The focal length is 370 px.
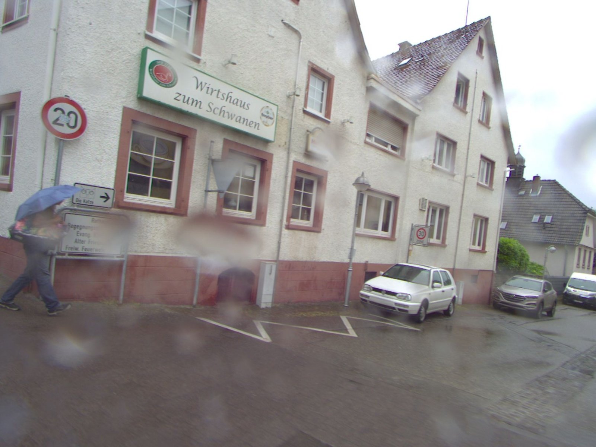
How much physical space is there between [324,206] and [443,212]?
7.44 m

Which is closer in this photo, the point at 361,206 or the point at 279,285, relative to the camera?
the point at 279,285

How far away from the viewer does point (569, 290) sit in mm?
26870

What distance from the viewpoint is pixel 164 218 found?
6717 millimetres

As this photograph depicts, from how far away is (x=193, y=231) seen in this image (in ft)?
23.6

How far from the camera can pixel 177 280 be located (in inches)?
275

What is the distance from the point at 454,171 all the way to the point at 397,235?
4.32 metres

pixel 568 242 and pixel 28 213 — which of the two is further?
pixel 568 242

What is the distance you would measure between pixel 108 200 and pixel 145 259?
117cm

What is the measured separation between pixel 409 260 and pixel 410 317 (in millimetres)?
3736

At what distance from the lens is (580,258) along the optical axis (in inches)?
1272

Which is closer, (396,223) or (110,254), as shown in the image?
(110,254)

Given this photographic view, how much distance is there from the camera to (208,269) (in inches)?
294

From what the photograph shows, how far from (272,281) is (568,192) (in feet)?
120

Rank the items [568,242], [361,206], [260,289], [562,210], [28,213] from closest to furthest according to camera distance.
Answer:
[28,213]
[260,289]
[361,206]
[568,242]
[562,210]

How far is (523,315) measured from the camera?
621 inches

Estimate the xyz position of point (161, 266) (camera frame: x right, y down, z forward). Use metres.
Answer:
(-2.51, 0.75, 6.71)

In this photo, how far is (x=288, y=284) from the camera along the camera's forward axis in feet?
30.0

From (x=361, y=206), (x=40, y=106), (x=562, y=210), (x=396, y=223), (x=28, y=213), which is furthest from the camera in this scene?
(x=562, y=210)

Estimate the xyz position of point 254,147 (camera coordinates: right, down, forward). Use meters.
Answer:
(-0.95, -1.61, 8.13)

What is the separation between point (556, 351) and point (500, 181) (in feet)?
36.3

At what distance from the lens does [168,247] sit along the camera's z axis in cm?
681

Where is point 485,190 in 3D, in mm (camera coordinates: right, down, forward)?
(8644, -1479, 16944)
